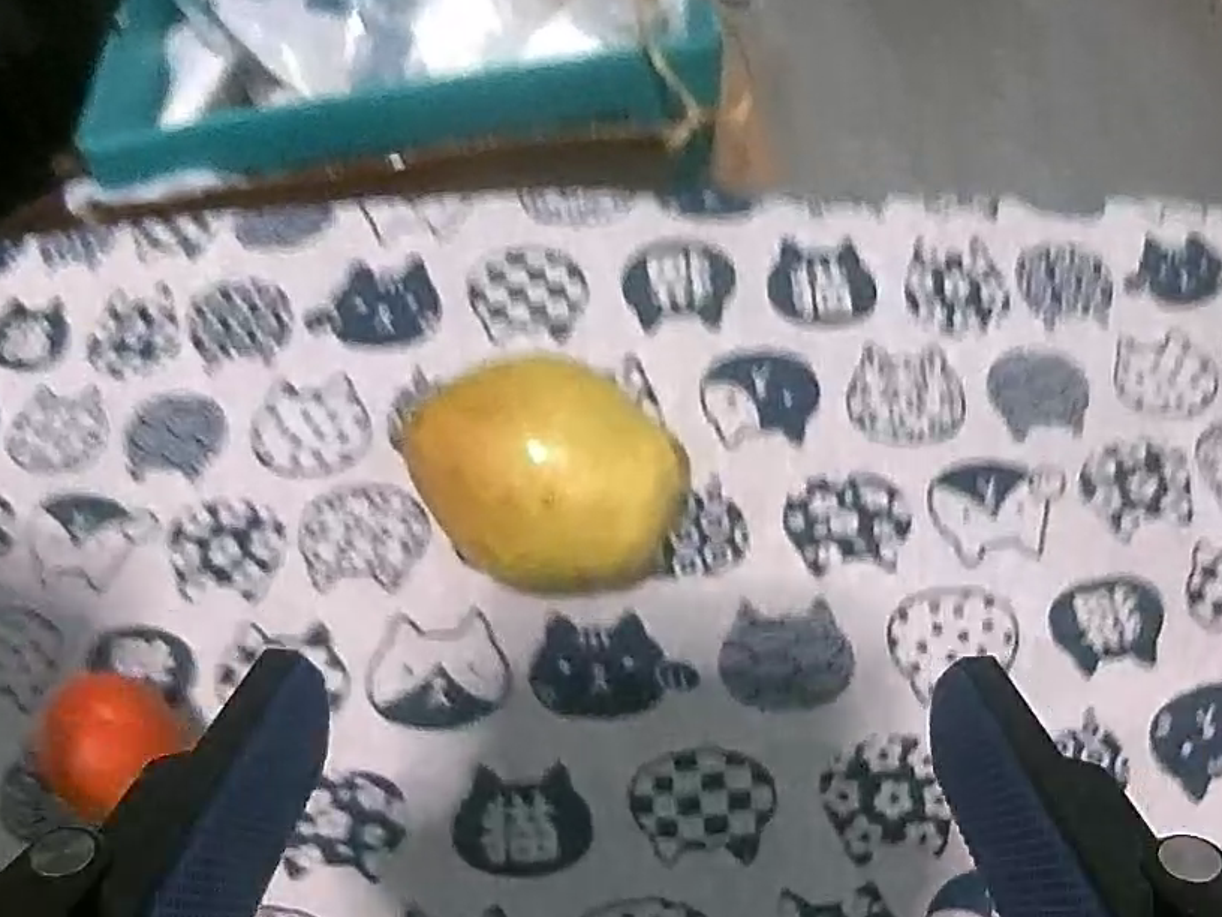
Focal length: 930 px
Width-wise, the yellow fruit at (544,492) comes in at 6 centimeters.
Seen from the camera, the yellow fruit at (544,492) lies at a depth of 24 centimeters.
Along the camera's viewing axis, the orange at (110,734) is 21 centimeters out.
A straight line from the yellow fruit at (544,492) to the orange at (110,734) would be 14 centimeters long.
